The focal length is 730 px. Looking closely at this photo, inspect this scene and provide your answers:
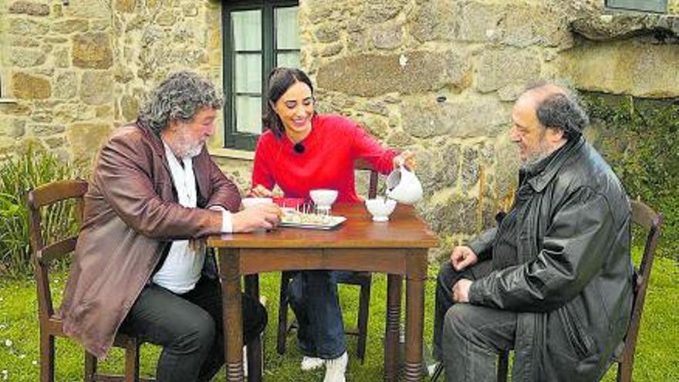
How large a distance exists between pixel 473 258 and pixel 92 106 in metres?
5.64

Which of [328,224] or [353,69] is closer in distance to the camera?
[328,224]

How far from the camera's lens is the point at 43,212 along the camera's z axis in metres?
5.00

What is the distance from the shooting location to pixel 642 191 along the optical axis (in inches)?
229

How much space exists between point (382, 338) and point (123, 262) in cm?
180

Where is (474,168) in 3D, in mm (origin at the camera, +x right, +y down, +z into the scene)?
(959, -159, 5191)

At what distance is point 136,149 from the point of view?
2.64 meters

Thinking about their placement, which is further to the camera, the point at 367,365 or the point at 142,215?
the point at 367,365

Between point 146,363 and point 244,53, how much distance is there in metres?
3.47

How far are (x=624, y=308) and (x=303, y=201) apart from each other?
4.43 feet

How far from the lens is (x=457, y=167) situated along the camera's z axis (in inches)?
201

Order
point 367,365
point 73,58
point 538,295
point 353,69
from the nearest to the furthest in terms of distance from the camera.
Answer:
point 538,295, point 367,365, point 353,69, point 73,58

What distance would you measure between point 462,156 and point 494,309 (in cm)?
268

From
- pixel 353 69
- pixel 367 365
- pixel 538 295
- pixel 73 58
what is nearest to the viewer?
pixel 538 295

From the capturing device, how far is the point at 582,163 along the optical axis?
2482 mm

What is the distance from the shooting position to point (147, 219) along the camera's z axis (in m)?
2.52

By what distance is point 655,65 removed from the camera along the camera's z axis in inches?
220

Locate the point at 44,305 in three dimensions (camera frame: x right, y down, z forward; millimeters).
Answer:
(-1108, 431, 2750)

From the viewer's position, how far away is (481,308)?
2.56 m

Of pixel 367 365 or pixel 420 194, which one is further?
pixel 367 365

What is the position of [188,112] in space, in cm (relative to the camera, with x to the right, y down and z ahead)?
(-55, -29, 269)

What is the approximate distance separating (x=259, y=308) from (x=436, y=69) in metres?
2.44

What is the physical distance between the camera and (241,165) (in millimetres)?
6250
